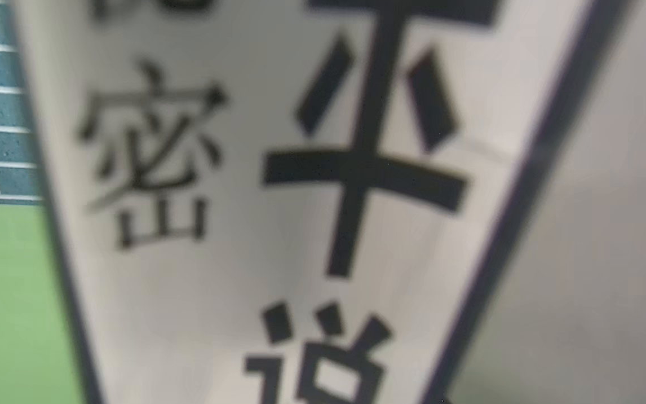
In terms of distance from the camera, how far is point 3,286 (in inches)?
7.41

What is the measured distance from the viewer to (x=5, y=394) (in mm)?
145

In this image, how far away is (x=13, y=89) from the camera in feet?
1.18

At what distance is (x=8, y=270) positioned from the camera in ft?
0.65
